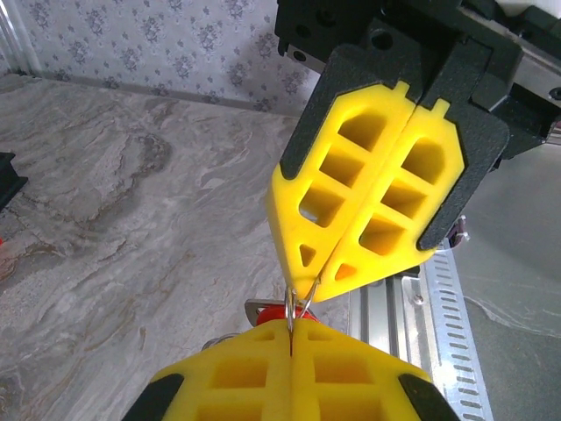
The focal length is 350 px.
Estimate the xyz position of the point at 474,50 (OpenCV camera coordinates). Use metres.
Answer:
(0.049, -0.042, 0.089)

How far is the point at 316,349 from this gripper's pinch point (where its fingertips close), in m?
0.021

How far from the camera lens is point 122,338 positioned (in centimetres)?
32.4

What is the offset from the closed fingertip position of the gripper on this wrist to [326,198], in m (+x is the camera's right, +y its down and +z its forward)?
(0.010, -0.038, 0.004)

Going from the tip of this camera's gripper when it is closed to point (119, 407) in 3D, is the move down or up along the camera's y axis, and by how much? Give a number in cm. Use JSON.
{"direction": "down", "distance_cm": 12.7}

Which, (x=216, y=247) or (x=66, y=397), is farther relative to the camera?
(x=216, y=247)

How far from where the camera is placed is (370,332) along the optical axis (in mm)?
350

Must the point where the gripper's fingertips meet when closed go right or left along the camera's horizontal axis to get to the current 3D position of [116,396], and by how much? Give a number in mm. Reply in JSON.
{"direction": "left", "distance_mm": 144}

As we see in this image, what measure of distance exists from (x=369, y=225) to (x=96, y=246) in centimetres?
38.7

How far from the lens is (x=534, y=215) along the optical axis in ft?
1.660

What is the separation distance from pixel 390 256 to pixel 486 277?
0.389m

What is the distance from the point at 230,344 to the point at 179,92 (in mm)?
771

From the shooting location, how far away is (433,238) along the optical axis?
95mm

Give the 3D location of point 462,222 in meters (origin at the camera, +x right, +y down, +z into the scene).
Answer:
(0.245, 0.016, 0.471)

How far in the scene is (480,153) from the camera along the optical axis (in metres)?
0.091

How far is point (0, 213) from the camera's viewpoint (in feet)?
1.384

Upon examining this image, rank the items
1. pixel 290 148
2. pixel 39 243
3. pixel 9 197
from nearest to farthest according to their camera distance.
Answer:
pixel 290 148 → pixel 39 243 → pixel 9 197

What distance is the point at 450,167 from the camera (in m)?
0.092

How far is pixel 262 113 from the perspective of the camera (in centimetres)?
65.8

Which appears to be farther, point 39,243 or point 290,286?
point 39,243

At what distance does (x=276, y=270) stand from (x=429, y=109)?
32.4 centimetres

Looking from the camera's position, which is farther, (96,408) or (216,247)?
(216,247)

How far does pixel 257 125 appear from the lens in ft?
2.045

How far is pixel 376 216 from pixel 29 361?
35.1cm

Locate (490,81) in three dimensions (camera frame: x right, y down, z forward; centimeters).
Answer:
(5.4, -3.4, 8.9)

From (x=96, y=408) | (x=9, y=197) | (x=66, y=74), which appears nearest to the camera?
(x=96, y=408)

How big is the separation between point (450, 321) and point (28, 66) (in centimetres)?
94.5
